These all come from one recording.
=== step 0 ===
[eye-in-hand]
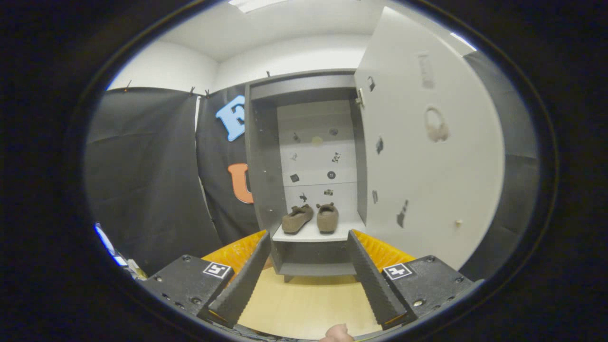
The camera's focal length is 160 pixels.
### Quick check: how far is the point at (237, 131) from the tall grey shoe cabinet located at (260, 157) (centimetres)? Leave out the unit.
60.7

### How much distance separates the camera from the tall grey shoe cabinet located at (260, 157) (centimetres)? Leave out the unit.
49.6

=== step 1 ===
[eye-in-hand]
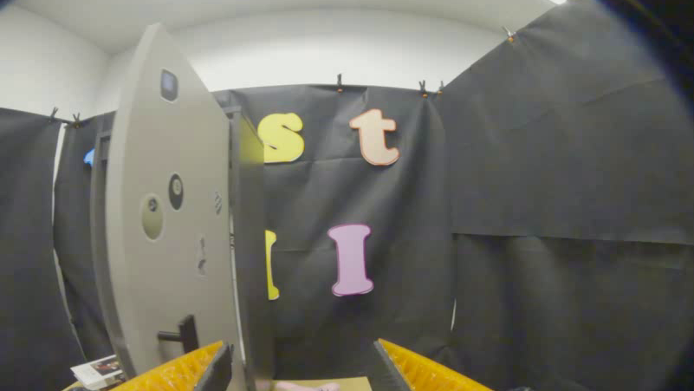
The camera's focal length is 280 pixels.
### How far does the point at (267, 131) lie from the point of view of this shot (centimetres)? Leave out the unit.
108.9

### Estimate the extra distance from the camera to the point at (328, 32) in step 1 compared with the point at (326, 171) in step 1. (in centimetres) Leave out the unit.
28.9

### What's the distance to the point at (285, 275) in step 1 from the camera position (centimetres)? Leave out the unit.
101.0

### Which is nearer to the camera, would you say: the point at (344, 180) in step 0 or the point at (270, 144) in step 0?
point at (270, 144) in step 0

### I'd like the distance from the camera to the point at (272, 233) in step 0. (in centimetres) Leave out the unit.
51.3

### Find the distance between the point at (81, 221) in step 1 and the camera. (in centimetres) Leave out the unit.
83.8

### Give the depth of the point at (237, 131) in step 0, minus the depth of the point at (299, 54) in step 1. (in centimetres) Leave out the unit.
-39.7

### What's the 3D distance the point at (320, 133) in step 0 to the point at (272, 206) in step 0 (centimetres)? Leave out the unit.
41.2

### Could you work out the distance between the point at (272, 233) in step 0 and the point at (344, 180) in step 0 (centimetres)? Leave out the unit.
39.6

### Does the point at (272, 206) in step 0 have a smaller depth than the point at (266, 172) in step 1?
Yes.

